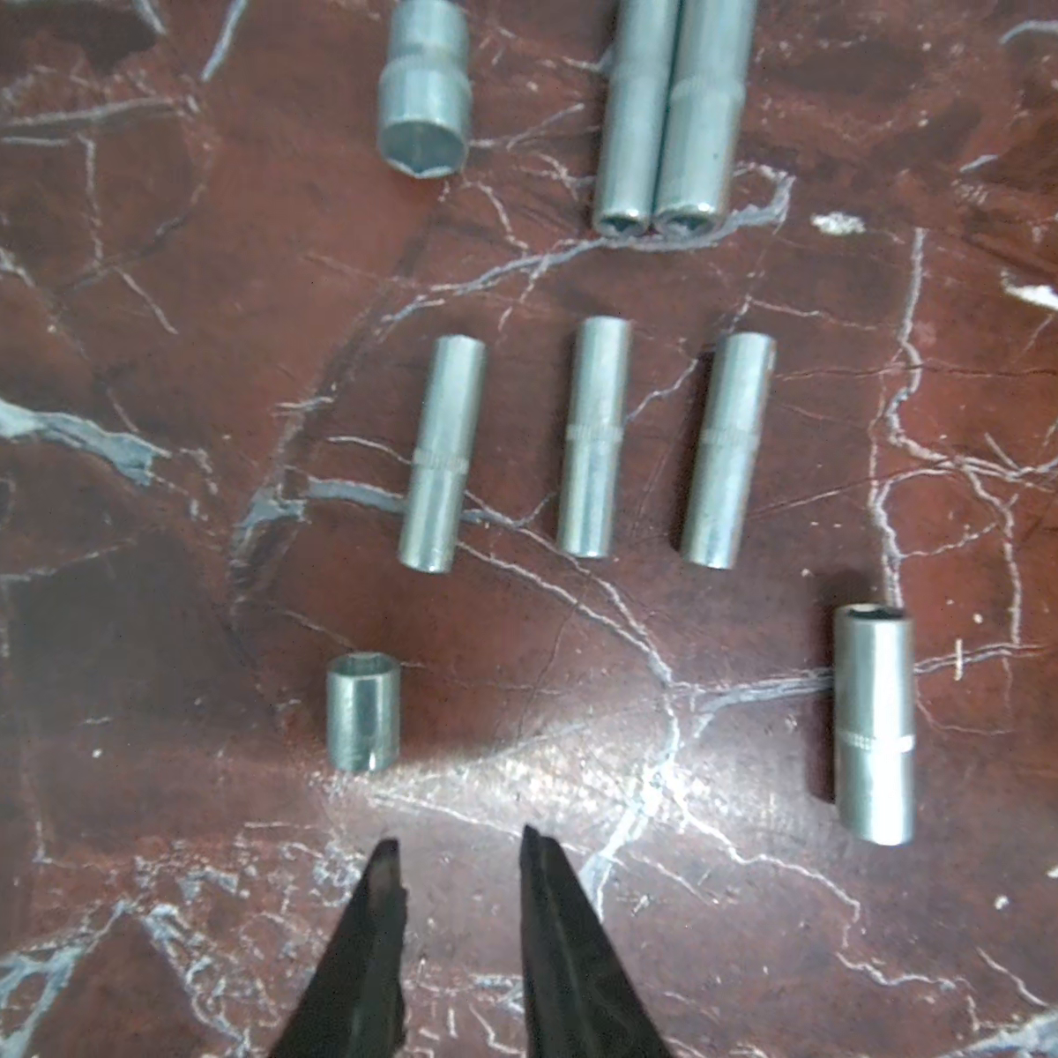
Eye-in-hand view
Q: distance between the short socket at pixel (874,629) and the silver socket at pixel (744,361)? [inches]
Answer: 2.5 inches
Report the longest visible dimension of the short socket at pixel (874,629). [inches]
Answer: 2.1 inches
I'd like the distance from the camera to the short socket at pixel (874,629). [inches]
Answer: 5.2 inches
